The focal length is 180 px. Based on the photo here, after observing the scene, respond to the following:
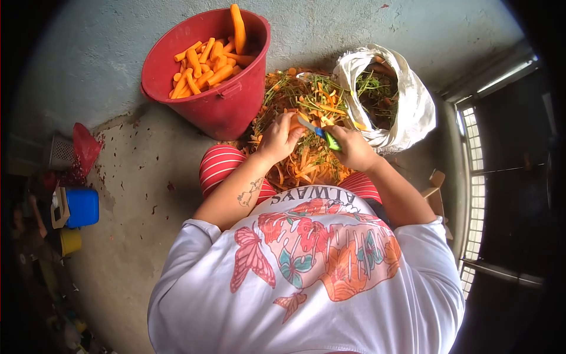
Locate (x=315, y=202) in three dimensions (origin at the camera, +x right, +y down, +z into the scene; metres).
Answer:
(0.062, 0.048, 0.355)

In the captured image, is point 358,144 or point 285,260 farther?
point 358,144

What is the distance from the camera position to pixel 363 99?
2.181ft

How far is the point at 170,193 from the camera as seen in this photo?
887mm

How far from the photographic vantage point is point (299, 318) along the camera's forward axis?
152 mm

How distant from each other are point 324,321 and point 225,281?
0.429ft

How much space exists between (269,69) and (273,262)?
1.025m

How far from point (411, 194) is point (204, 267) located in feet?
1.304

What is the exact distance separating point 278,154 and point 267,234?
0.684ft

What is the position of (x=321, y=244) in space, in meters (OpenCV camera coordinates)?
(0.052, 0.093, 0.236)

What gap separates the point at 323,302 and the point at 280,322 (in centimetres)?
5.4

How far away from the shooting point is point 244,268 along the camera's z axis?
0.213 m

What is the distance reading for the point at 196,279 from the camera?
193 millimetres

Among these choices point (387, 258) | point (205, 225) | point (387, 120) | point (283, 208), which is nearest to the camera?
point (387, 258)

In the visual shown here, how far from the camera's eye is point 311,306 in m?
0.164

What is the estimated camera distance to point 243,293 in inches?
7.16

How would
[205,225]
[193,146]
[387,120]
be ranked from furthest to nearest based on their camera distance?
1. [193,146]
2. [387,120]
3. [205,225]

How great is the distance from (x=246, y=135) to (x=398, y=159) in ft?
3.076

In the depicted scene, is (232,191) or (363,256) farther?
(232,191)

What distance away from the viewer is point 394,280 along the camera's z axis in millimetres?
163

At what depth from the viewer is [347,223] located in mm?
256

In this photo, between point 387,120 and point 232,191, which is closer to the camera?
point 232,191

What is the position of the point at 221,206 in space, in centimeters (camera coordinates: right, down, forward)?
(-13.1, 6.1, 36.0)
